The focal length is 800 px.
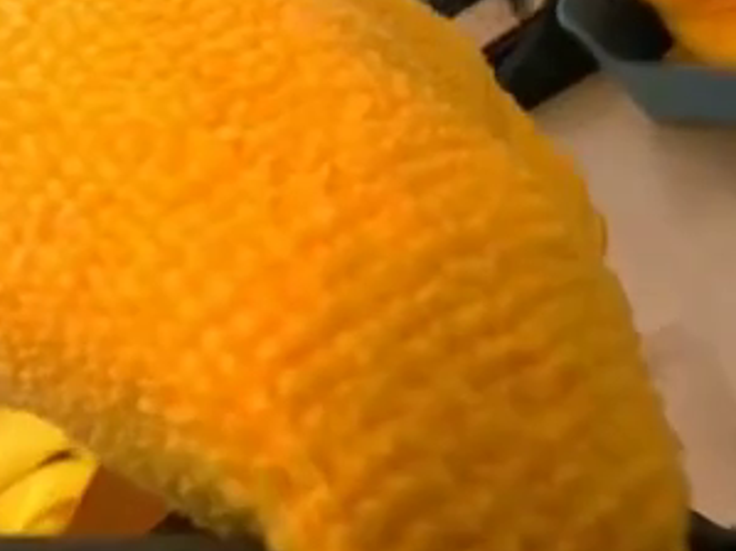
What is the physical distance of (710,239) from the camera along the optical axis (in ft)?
1.194

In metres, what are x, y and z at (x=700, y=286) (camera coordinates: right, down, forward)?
(0.142, 0.004, 0.351)

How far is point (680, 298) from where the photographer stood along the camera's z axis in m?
0.353

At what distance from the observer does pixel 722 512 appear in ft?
0.945

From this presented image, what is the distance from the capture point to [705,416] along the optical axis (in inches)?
12.34

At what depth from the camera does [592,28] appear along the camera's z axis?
1.360 feet

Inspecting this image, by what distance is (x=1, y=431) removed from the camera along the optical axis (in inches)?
17.62

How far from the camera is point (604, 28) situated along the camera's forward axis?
0.419 meters

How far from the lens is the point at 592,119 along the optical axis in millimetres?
467

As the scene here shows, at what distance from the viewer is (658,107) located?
0.415 meters
